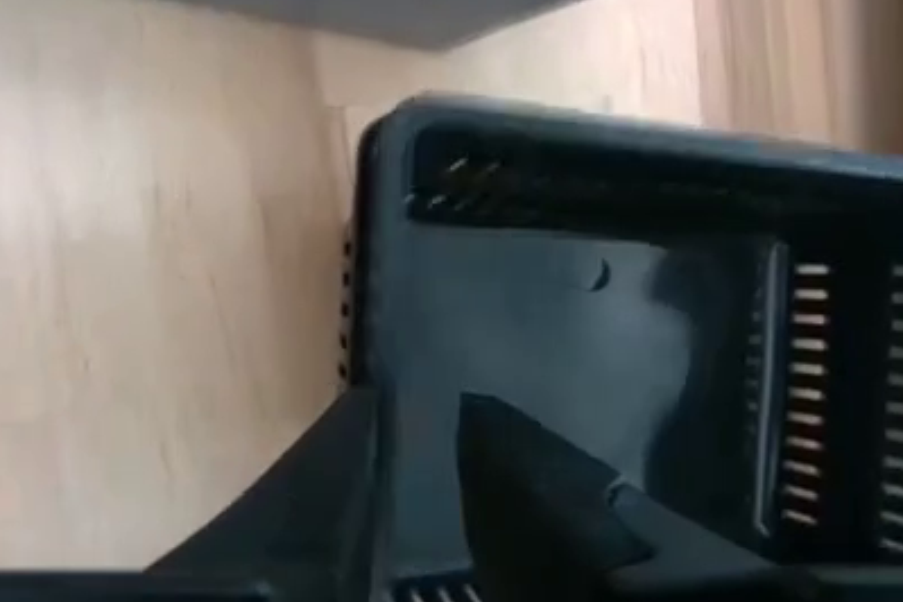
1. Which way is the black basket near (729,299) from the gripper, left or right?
Right.
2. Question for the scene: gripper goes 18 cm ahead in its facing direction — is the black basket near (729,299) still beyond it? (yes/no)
No.
